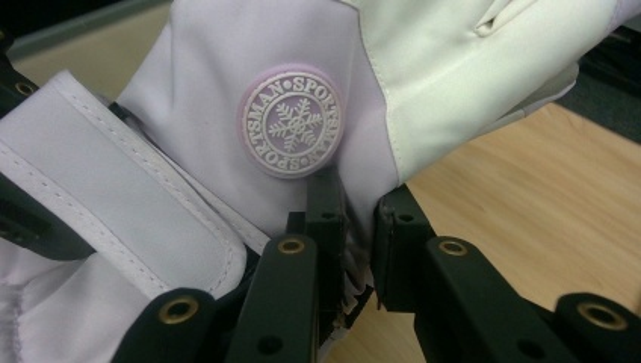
- I'd like the distance from the camera to pixel 596,80.
- 1.430 metres
- Depth estimate for pixel 511,176, please.
- 0.308 metres
- Quick one: depth of pixel 594,111?
- 1.319 metres
- How far into the scene is pixel 594,153, counting from the camera?
- 0.332 metres
